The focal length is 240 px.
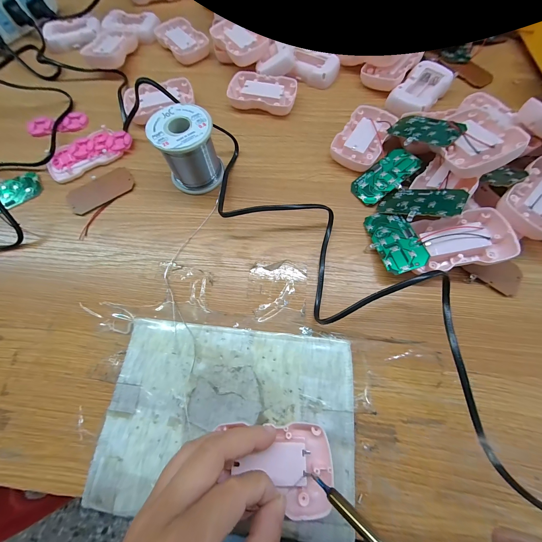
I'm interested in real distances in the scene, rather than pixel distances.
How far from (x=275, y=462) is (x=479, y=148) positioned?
31.6cm

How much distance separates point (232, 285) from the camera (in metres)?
0.240

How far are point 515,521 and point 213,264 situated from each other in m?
0.312

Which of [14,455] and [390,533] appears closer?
[390,533]

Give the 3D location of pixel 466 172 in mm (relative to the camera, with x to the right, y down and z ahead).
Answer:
(184, -92, 225)

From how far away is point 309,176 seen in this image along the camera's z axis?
0.287 m

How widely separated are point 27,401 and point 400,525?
31.9 centimetres

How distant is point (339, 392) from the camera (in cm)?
20.0

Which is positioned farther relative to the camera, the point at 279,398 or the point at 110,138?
the point at 110,138

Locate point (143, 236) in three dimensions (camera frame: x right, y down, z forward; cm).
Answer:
(-14.1, -3.8, 26.6)

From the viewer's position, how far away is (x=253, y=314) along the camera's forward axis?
229mm

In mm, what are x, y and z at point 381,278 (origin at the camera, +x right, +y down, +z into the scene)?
(108, 7, 235)

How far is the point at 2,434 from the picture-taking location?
20.1 cm

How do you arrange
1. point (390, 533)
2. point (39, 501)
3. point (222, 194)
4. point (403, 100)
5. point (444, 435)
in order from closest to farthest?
point (390, 533) → point (444, 435) → point (222, 194) → point (403, 100) → point (39, 501)

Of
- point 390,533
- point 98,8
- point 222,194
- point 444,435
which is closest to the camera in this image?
point 390,533

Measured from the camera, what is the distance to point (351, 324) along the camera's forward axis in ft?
0.730

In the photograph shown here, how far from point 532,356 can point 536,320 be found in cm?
3.5

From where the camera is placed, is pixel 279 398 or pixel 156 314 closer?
pixel 279 398

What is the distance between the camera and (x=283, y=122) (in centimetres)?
31.8

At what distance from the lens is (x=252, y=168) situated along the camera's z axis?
0.957 ft

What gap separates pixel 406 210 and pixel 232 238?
7.11 inches

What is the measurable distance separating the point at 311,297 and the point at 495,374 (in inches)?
6.75

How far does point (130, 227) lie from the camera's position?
0.270m
